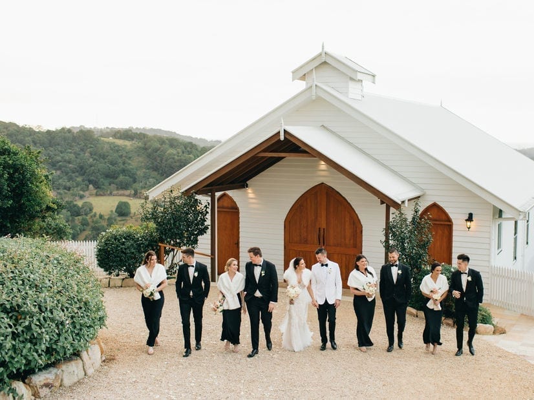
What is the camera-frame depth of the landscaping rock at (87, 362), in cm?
982.8
